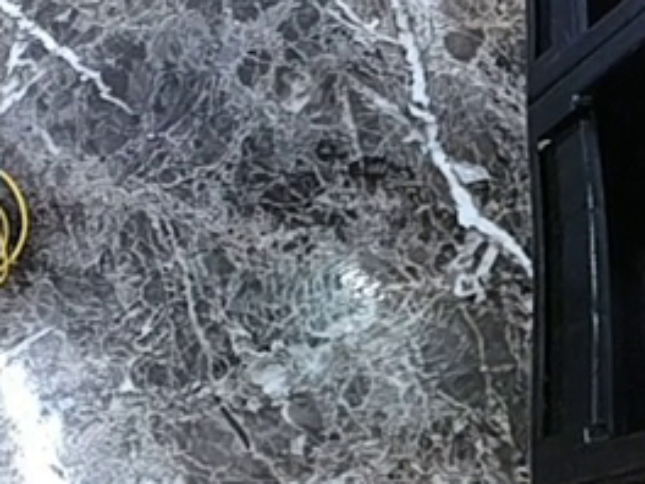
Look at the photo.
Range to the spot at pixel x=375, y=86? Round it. Roughly 31 centimetres.
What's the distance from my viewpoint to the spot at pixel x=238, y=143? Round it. The spot at pixel x=238, y=143 sits about 32 centimetres away.
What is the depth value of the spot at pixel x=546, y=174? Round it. I'd estimate 24 centimetres.
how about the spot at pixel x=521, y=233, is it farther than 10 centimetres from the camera yes
